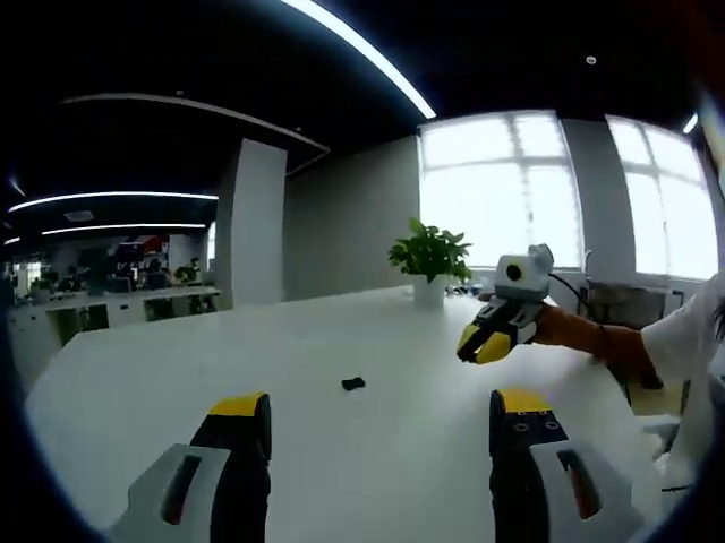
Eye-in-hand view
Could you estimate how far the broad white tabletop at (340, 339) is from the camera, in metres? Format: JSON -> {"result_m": 0.53}
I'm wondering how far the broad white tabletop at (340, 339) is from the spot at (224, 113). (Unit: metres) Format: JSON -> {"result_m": 2.72}
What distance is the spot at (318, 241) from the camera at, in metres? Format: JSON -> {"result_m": 3.32}
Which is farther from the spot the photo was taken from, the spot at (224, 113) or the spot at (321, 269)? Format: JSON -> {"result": "spot at (321, 269)"}
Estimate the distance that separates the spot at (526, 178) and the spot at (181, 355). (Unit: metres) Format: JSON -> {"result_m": 2.75}
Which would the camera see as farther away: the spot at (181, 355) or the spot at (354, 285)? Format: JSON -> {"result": "spot at (354, 285)"}
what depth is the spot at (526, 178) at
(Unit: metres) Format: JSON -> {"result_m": 1.88}
